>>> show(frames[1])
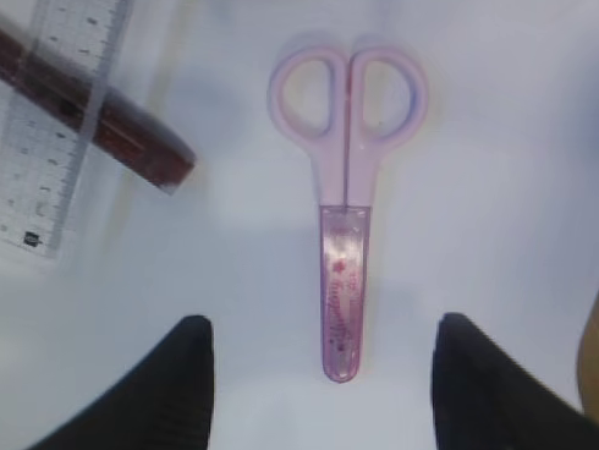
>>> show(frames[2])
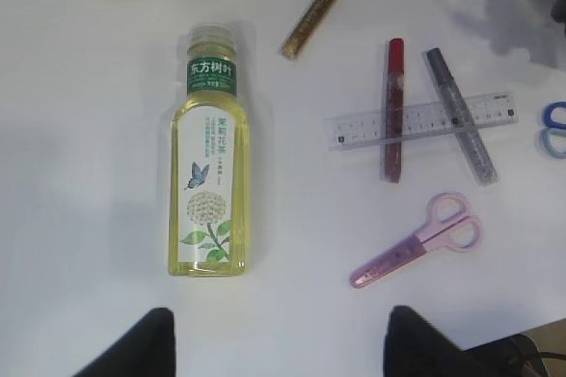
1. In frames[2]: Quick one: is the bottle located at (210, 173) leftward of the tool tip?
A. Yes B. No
A
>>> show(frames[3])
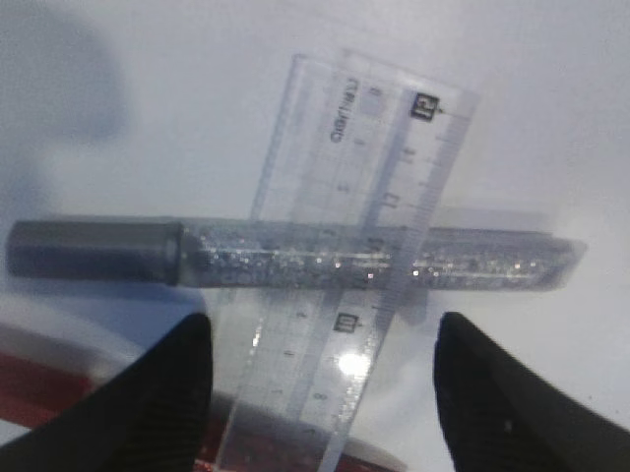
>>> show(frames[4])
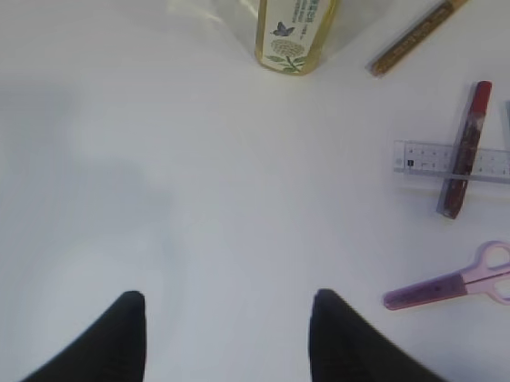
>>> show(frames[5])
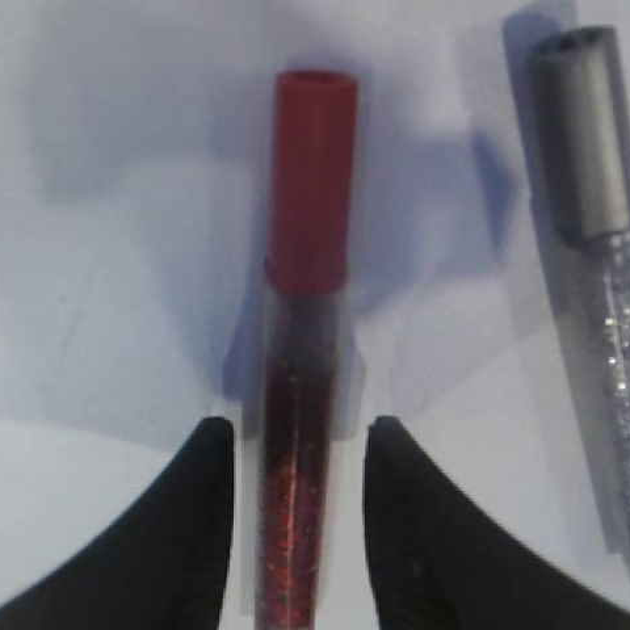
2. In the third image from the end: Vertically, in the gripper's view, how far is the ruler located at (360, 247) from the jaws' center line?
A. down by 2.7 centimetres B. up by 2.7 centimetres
B
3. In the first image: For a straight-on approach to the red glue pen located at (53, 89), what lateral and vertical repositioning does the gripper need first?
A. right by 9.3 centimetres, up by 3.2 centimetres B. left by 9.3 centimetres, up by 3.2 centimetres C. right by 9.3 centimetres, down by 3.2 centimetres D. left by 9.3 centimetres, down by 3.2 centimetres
B
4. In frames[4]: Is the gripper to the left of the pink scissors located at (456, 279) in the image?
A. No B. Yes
B
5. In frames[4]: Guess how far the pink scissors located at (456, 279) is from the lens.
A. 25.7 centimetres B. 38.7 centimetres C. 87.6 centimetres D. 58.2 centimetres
B
